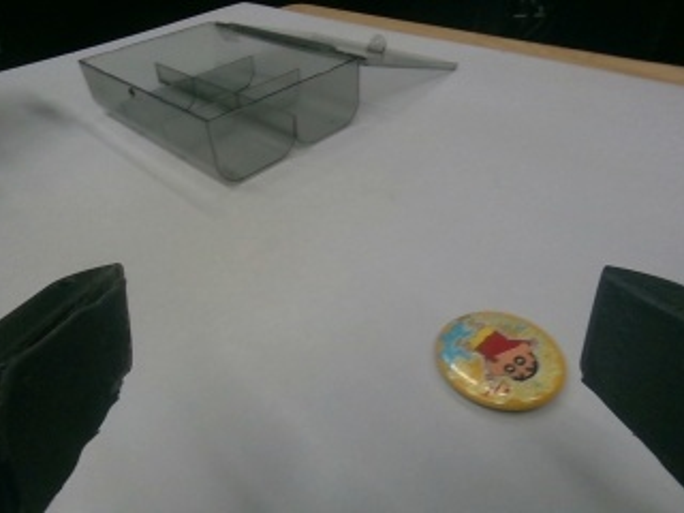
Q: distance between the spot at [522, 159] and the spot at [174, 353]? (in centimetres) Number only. 22.7
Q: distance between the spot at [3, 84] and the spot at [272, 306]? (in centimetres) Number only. 44.5
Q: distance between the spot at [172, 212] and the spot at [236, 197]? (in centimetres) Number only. 3.8
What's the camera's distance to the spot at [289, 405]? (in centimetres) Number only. 16.6
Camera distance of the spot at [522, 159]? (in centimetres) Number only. 28.8
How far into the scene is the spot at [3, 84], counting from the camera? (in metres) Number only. 0.446
